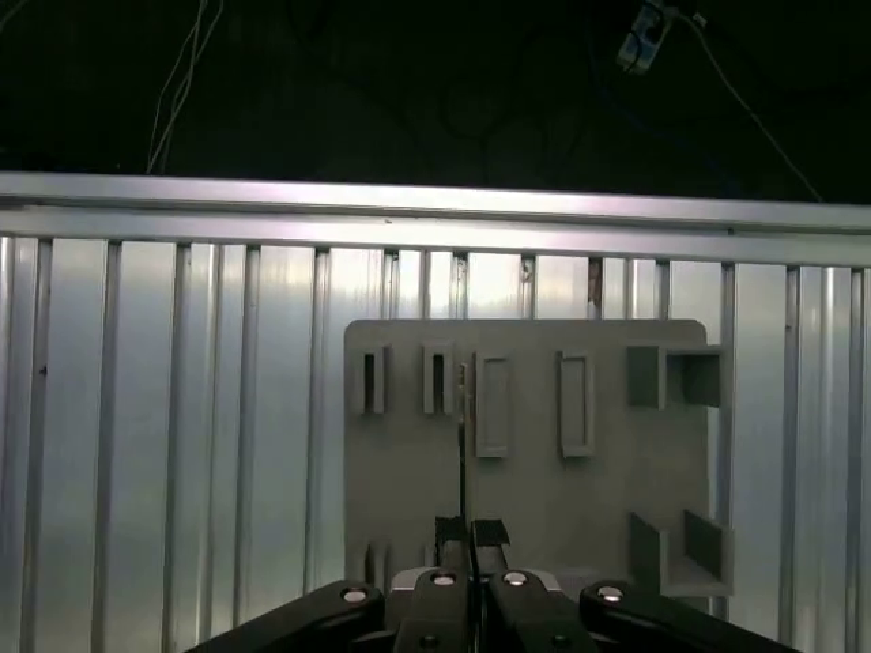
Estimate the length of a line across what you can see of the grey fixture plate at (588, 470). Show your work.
Actual span ≈ 20.6 cm
Edges: (346, 457), (707, 457)
Span in pixels = 707 − 346 = 361 px
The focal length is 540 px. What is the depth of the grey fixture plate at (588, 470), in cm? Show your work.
Distance = focal length × actual span / span in pixels = 540 × 20.6 / 361 = 30.8 cm
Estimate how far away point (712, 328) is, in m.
0.315
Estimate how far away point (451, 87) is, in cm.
115.5
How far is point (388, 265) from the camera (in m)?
0.317
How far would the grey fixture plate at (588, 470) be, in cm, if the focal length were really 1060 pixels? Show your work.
Distance = focal length × actual span / span in pixels = 1060 × 20.6 / 361 = 60.5 cm
